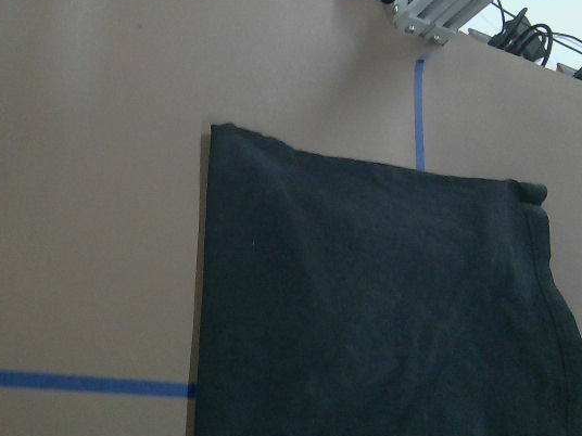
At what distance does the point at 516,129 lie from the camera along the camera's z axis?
572 millimetres

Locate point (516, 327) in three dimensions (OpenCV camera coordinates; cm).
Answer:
(21.1, 10.3, 48.5)

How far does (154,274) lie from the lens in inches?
14.09

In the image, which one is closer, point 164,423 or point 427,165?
point 164,423

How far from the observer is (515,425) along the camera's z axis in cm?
45.5

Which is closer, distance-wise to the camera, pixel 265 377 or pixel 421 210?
pixel 265 377

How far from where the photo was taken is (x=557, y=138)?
599mm

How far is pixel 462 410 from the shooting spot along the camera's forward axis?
0.44m

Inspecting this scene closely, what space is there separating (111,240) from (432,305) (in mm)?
279

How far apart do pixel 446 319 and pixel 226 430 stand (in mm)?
220

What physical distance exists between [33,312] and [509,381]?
40.0 cm

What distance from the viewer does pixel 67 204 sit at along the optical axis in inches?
13.61

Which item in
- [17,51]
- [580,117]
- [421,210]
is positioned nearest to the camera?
[17,51]

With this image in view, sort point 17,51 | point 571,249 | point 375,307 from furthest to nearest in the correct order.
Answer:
1. point 571,249
2. point 375,307
3. point 17,51

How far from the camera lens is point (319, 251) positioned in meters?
0.41

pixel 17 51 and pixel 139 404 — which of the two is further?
pixel 17 51

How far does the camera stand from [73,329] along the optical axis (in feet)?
1.07

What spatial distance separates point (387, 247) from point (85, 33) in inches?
12.03

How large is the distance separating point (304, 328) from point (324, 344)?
0.068 ft

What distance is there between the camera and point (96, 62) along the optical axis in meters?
0.38

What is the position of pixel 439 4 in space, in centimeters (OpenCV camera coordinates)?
(14.5, -20.9, 49.8)

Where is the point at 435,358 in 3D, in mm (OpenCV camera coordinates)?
(124, 121, 441)

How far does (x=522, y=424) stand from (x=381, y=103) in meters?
0.32
